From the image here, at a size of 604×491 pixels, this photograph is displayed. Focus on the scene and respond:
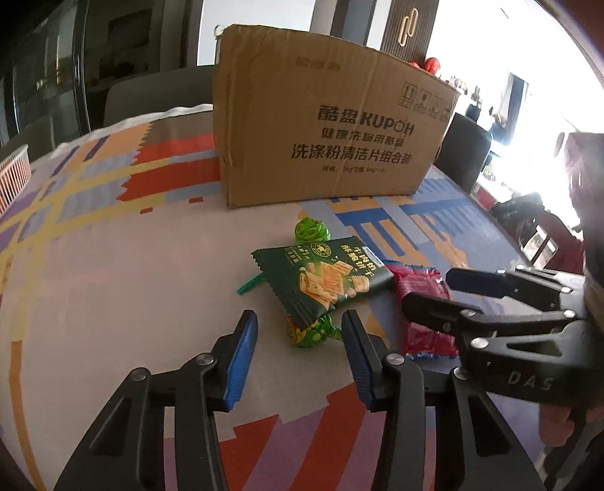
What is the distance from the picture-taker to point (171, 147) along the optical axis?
271mm

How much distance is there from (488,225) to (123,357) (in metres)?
0.444

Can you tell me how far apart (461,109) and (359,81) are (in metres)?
3.788

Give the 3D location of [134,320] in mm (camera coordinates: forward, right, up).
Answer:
(115, -103, -40)

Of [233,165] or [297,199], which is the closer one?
[233,165]

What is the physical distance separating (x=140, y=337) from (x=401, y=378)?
0.450 feet

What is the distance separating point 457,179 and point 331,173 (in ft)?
2.035

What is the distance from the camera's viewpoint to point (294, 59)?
107 millimetres

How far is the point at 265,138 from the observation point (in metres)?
0.149

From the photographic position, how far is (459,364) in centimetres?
12.5

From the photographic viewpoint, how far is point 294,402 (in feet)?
0.342

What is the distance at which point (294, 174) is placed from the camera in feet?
0.605

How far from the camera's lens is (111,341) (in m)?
0.102

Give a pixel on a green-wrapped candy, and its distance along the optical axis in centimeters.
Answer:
[313,332], 11.2 centimeters

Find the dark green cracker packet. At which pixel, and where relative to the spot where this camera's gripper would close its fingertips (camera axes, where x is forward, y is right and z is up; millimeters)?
[324,279], offset (-4, 14, 22)

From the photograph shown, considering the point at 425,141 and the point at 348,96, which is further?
the point at 425,141

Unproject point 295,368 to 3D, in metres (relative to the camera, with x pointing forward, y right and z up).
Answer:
(0.117, -0.002, -0.061)

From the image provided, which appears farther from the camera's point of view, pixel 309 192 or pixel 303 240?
pixel 309 192

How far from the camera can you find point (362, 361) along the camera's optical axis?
80 mm
